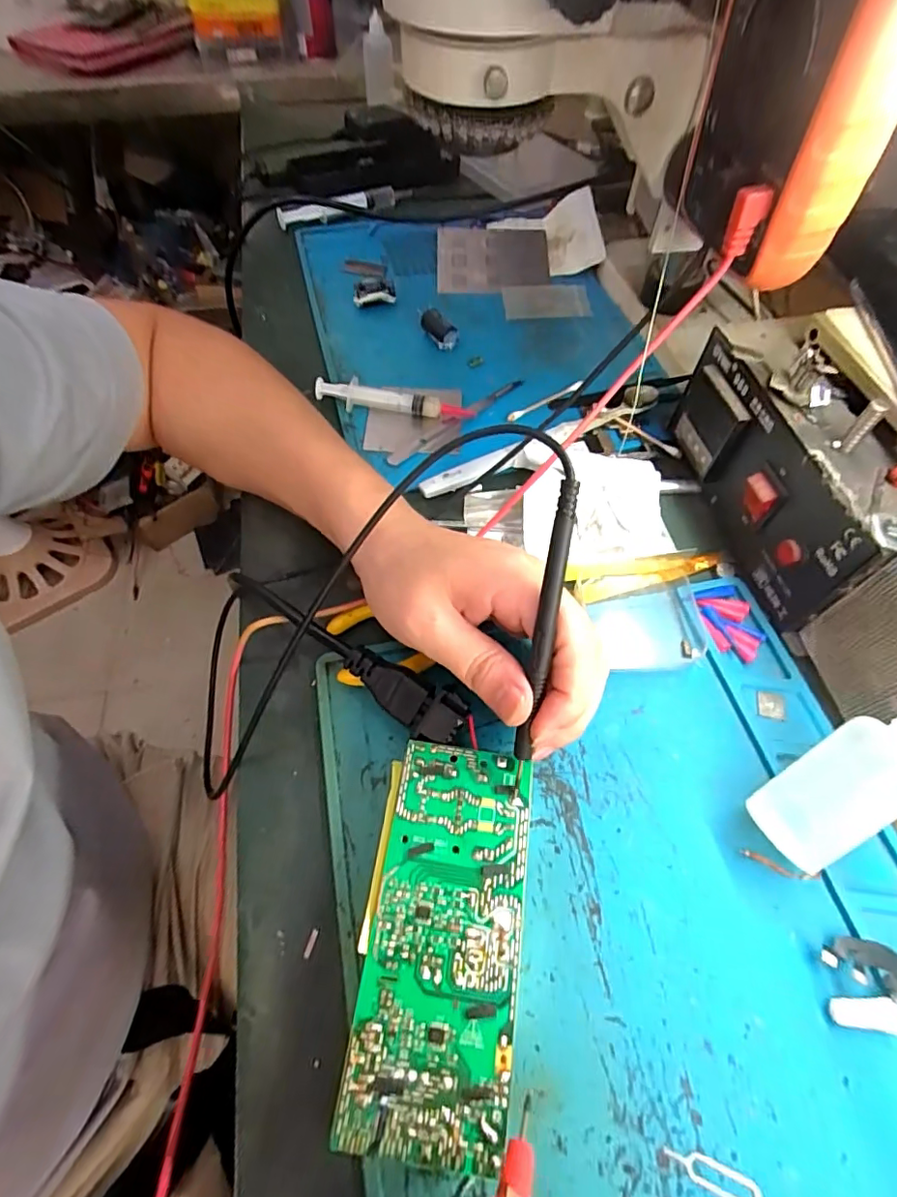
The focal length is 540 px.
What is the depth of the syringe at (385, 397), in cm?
38.8
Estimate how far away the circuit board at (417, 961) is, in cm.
21.6
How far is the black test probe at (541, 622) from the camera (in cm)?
21.3
